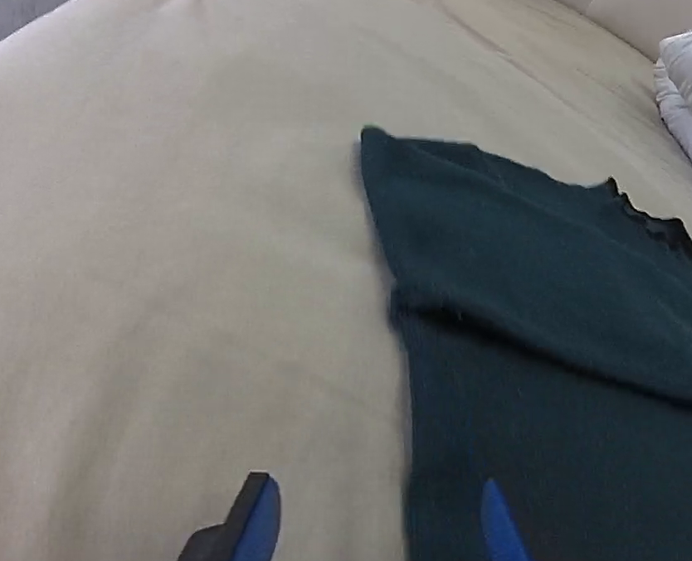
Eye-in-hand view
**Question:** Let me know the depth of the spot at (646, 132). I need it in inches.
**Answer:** 25.5 in or so.

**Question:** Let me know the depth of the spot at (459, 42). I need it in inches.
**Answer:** 20.1 in or so.

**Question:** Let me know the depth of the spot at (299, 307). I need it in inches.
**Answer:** 7.3 in or so.

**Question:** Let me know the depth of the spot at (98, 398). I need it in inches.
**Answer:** 5.3 in or so.

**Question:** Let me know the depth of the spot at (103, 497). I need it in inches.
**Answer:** 4.6 in or so.

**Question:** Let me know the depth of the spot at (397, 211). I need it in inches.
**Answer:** 8.9 in or so.

